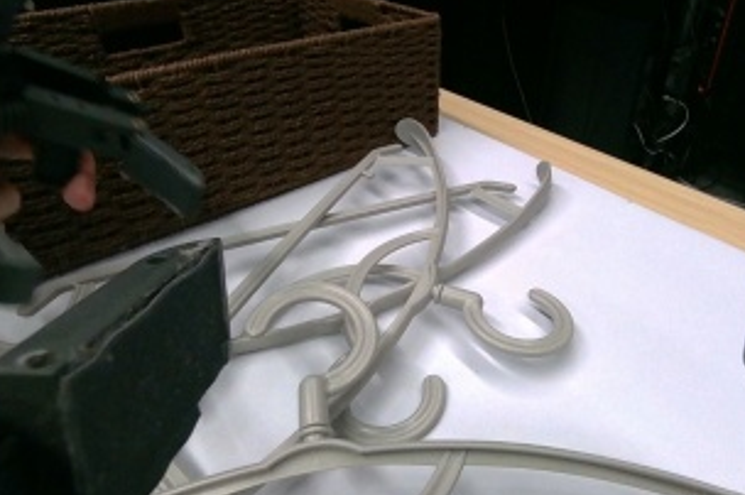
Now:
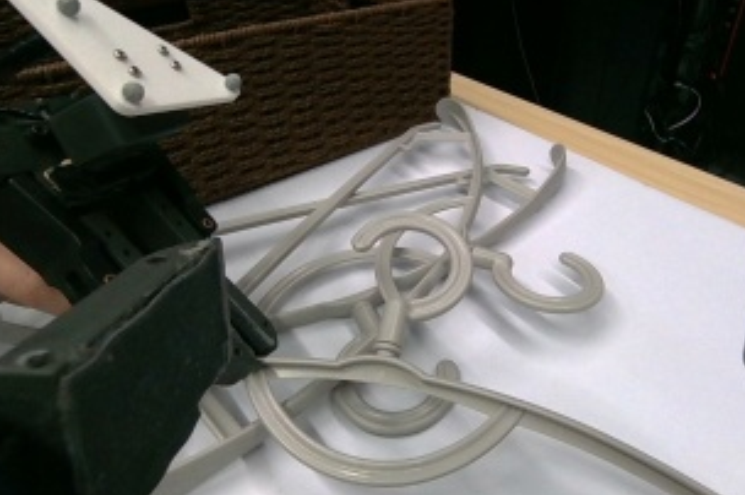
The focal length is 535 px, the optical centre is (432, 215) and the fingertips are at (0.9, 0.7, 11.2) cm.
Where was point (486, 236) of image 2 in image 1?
[469, 255]
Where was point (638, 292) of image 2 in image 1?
[620, 308]
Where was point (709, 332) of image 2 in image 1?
[691, 347]
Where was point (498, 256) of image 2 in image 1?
[468, 295]
